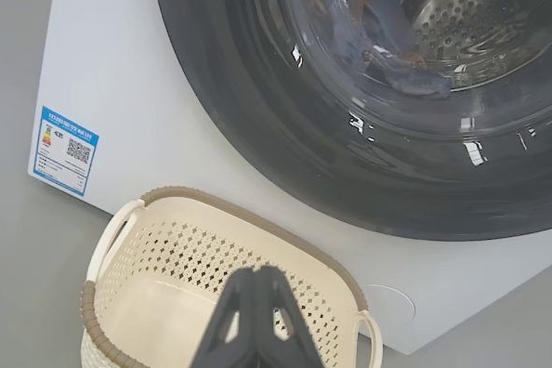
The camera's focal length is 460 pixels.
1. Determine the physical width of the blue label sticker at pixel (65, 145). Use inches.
2.7
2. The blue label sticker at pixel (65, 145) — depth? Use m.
0.531
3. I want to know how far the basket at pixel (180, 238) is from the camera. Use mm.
560
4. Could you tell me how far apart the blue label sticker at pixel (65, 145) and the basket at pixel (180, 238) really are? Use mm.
173
